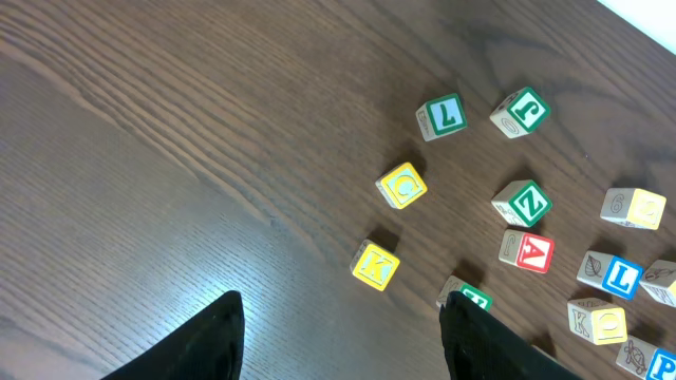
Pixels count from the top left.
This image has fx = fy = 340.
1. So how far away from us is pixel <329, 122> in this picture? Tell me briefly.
About 310mm.
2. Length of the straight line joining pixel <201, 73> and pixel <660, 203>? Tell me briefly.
Looks like 419mm.
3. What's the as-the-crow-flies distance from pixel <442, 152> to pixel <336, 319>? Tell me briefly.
Somewhere around 180mm.
